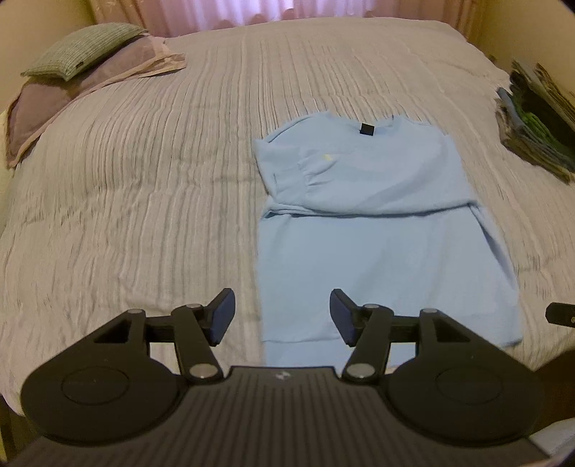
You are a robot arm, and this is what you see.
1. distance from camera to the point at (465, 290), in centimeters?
37.3
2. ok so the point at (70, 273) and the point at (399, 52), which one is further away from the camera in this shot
point at (399, 52)
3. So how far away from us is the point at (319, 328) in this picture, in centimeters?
37.2
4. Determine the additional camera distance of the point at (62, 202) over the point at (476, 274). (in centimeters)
12.4
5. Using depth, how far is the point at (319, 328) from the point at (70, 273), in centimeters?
48.5
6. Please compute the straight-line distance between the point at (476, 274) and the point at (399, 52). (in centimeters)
83.3
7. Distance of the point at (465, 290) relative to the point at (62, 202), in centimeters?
90.0
